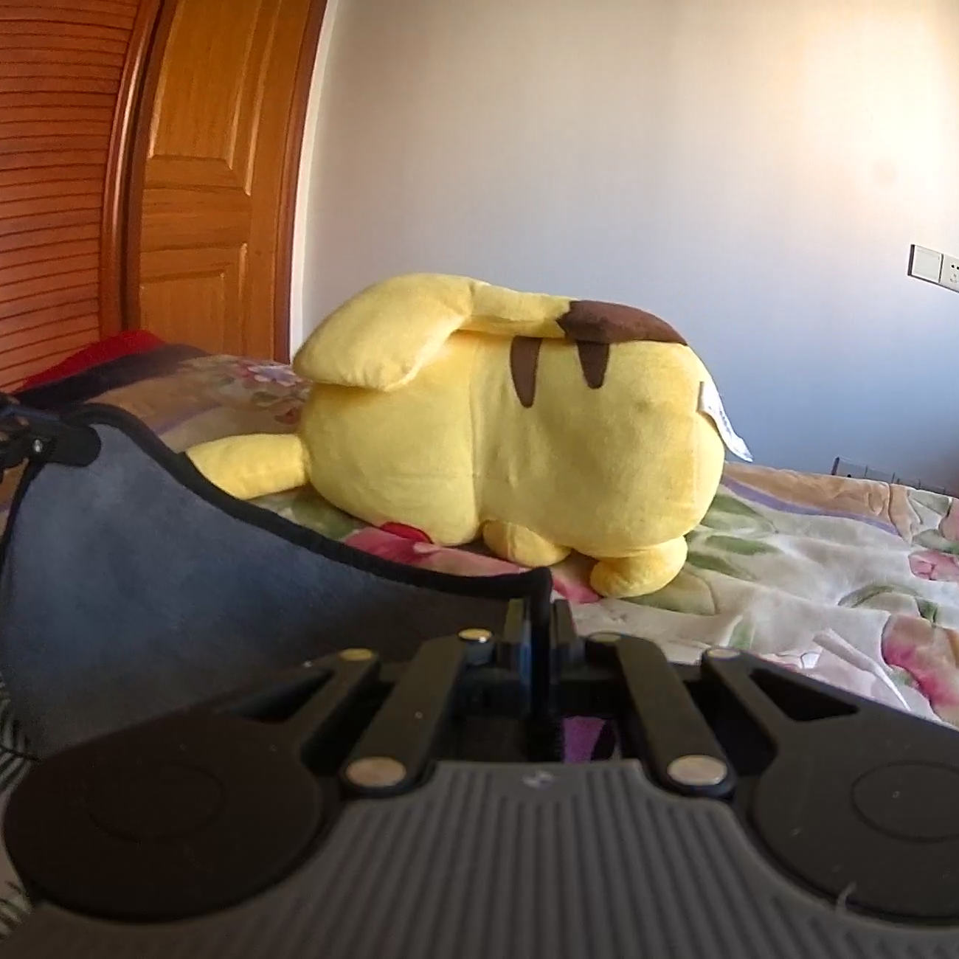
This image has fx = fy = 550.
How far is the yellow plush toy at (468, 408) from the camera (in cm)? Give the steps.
Physical span ≈ 21.8 cm
Edges: (434, 540), (501, 287)
Span in pixels = sqrt((501 - 434)^2 + (540 - 287)^2) = 262 px
Distance = focal length * physical span / span in pixels = 550 * 21.8 / 262 = 45.8 cm
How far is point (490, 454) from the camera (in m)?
0.432
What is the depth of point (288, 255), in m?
1.563
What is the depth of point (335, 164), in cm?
147.2
